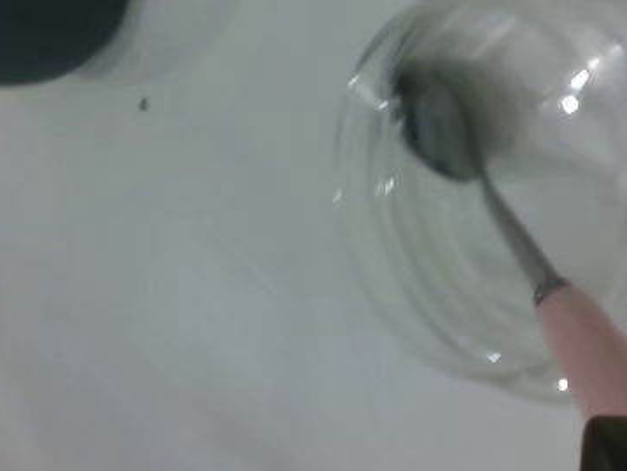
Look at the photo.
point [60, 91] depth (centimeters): 37
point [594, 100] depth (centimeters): 21
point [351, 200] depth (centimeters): 26
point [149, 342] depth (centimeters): 35
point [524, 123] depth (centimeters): 22
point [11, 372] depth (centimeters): 44
